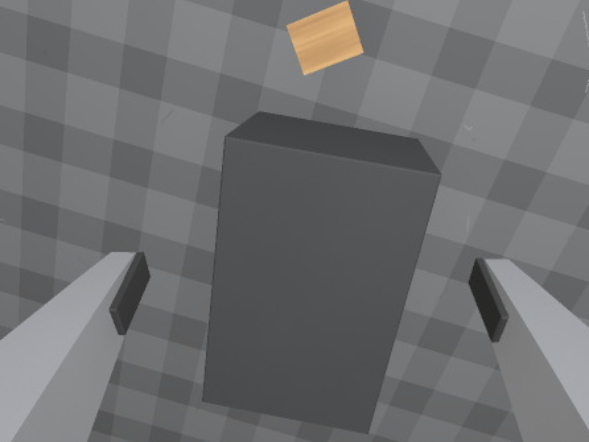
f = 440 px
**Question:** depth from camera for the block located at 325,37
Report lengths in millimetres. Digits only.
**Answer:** 211

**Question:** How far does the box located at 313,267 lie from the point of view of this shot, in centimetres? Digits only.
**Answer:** 19.5

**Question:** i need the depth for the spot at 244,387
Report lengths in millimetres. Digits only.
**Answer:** 226

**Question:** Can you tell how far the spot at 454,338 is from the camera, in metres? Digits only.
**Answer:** 0.284

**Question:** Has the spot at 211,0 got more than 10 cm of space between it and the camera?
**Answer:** yes

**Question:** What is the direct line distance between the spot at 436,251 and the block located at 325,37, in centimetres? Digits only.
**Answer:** 13.7

